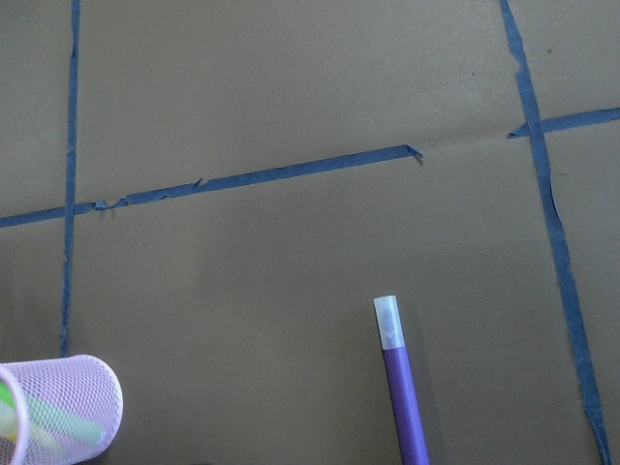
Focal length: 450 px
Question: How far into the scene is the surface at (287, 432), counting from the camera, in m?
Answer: Roughly 0.32 m.

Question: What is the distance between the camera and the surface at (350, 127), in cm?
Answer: Roughly 36 cm.

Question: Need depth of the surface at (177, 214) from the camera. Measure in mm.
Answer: Roughly 382 mm.

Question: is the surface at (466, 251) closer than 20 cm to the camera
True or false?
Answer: False.

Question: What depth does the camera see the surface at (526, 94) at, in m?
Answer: Roughly 0.33 m.

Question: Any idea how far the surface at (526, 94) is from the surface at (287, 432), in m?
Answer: Roughly 0.30 m.

